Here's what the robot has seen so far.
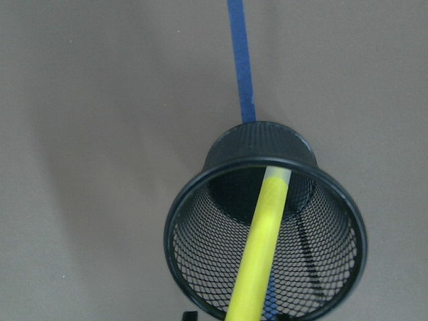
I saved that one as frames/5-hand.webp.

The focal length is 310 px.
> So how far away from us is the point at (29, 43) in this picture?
The point at (29, 43) has a depth from the camera of 8.7 in.
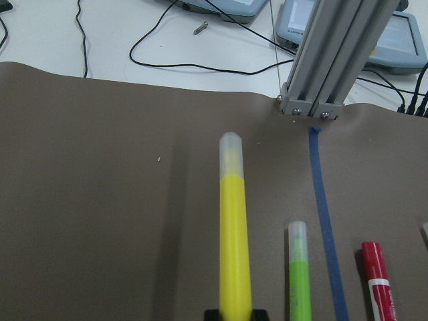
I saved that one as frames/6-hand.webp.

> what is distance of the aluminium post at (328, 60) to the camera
From where the picture was taken, the aluminium post at (328, 60) is about 11.9 in away.
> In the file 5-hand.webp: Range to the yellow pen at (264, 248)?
The scene depth at the yellow pen at (264, 248) is 6.1 in.
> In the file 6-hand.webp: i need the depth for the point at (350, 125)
The estimated depth of the point at (350, 125) from the camera is 14.1 in.
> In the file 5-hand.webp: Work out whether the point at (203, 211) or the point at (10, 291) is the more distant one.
When the point at (203, 211) and the point at (10, 291) are compared by camera distance, the farther is the point at (10, 291).
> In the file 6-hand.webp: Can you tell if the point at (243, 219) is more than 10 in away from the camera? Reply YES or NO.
NO
